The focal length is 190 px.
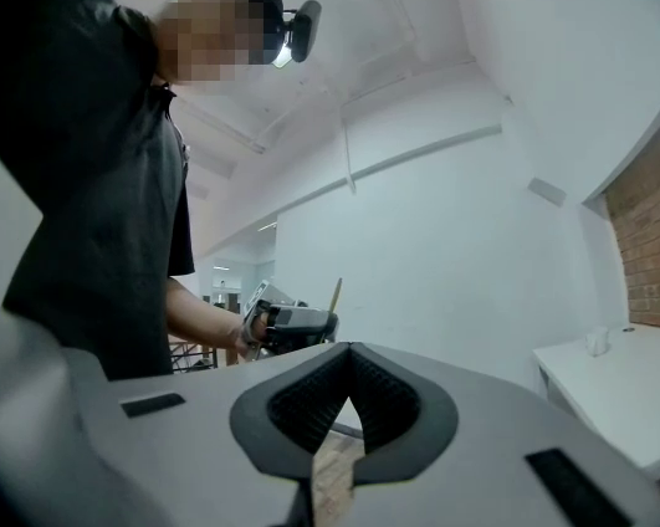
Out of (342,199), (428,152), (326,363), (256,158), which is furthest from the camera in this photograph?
(256,158)

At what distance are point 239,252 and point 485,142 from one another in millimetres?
3420

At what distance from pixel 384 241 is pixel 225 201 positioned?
7.918ft

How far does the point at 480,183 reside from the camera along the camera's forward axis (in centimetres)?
88.0

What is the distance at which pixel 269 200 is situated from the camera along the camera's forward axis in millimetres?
1894

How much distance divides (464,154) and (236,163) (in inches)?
110.56

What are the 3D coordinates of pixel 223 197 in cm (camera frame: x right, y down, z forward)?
(-162.9, -97.3, 260.3)

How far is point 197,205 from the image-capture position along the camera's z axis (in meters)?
2.773

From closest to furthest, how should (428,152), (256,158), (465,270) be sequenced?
(465,270), (428,152), (256,158)

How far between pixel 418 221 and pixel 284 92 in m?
1.876

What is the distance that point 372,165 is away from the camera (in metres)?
1.260

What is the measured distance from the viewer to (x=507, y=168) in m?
0.773

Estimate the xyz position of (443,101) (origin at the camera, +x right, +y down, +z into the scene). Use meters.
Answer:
(0.811, -1.230, 0.969)

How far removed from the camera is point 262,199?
6.452 ft

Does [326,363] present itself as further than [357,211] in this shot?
No

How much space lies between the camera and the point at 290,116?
1.798 meters

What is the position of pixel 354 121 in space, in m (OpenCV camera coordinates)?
(0.185, -1.251, 1.394)

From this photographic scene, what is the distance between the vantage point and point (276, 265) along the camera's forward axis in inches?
72.52

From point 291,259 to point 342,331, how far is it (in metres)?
0.782

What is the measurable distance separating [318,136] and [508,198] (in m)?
1.654

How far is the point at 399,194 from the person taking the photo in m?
1.176

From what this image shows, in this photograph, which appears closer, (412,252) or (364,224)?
(412,252)

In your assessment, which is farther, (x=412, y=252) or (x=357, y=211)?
(x=357, y=211)
